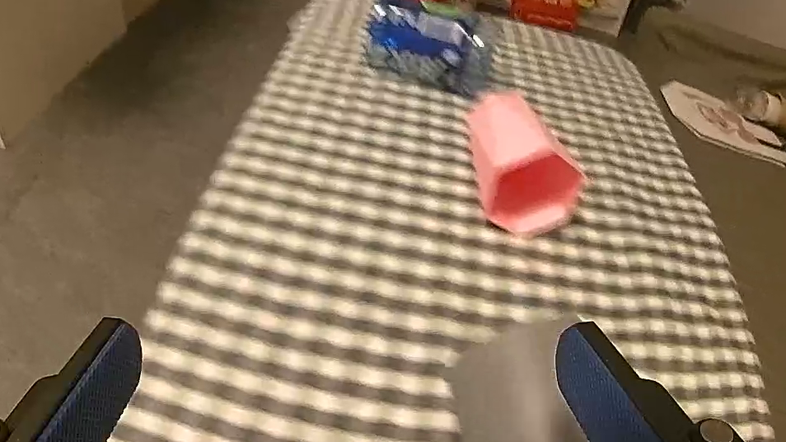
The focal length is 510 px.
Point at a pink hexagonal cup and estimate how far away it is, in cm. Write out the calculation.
Position in the image: (528, 179)
Edge pixels: (479, 196), (554, 136)
Size in pixels = √((554 - 479)² + (196 - 136)²) = 96 px
Physical size ≈ 6.1 cm
Distance from the camera = focal length · physical size / size in pixels = 510 · 6.1 / 96 = 32.4 cm
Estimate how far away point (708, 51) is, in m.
0.909
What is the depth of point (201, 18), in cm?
159.2
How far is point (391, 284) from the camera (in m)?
0.290
